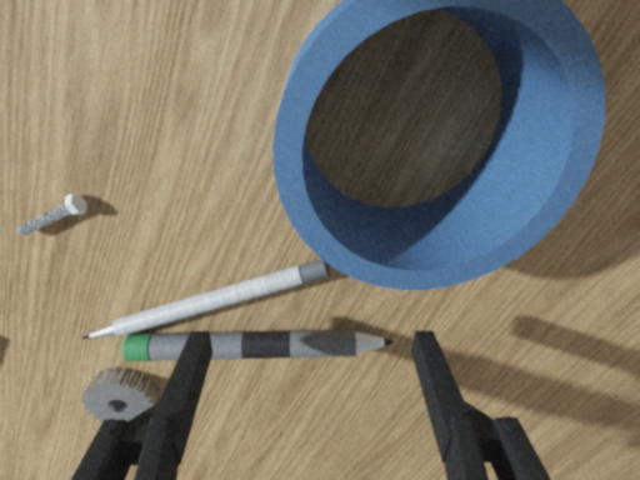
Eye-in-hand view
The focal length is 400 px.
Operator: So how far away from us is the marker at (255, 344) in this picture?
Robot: That's 19.9 cm.
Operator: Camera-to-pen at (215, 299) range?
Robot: Maybe 18.8 cm.
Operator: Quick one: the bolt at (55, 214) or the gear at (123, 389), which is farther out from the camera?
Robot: The gear, I'd say.
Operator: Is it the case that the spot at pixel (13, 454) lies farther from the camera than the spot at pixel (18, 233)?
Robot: Yes.
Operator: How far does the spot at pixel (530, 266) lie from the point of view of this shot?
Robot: 19.3 cm or so.
